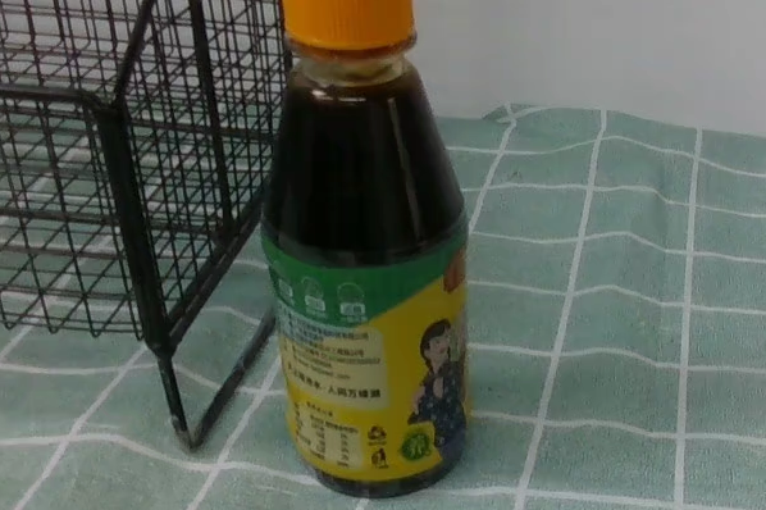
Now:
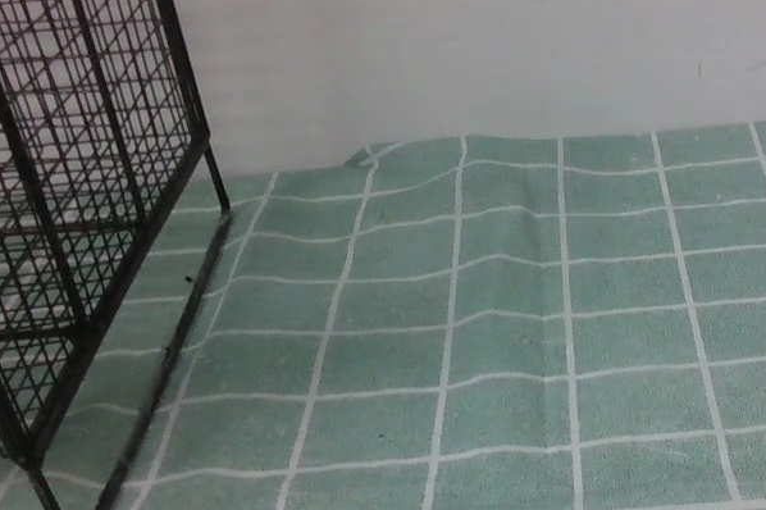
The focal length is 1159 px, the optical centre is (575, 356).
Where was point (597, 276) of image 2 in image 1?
[721, 272]
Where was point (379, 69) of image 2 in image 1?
[537, 30]
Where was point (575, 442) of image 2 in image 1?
[681, 432]
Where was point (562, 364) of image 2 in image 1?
[676, 352]
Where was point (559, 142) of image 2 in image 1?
[698, 133]
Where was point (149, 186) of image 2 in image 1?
hidden
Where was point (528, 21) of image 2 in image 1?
[694, 7]
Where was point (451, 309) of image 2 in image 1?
[573, 278]
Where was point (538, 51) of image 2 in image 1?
[697, 39]
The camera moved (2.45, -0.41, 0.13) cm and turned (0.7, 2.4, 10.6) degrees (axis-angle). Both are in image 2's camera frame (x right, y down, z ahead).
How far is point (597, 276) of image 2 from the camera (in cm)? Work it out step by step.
Same point in image 1: (721, 272)
Lens distortion: small
Corrected for the turn = (721, 272) rotated by (-0.7, -2.4, -10.6) degrees = (656, 266)
Parallax in x = 656 - 597 = 59 px
Pixels from centre = 656 - 575 = 81 px
Depth = (focal length × move right - pixels from centre × move ahead) / parallax = (1159 × 2.45 - 81 × 0.13) / 59 = (2839.55 - 10.53) / 59 = 2829.02 / 59 = 47.9 cm
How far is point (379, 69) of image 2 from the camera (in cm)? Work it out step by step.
Same point in image 1: (537, 30)
Lens distortion: small
Corrected for the turn = (537, 30) rotated by (-0.7, -2.4, -10.6) degrees = (431, 61)
Parallax in x = 431 - 379 = 52 px
Pixels from centre = 431 - 575 = -144 px
Depth = (focal length × move right - pixels from centre × move ahead) / parallax = (1159 × 2.45 - (-144) × 0.13) / 52 = (2839.55 - (-18.72)) / 52 = 2858.27 / 52 = 55.0 cm
